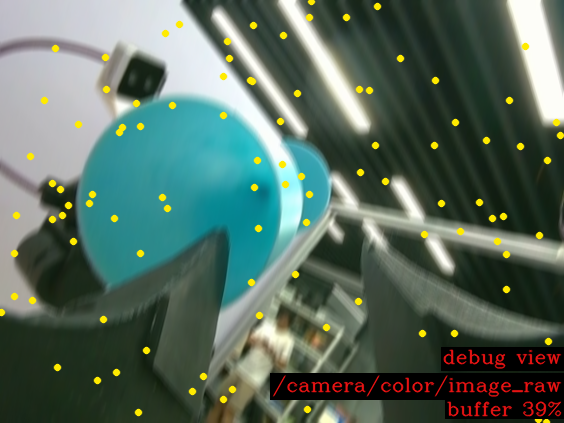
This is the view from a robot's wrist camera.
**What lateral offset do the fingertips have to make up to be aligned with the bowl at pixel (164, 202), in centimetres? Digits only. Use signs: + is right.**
-5.5

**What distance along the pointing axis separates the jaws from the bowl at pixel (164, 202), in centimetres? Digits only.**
1.7

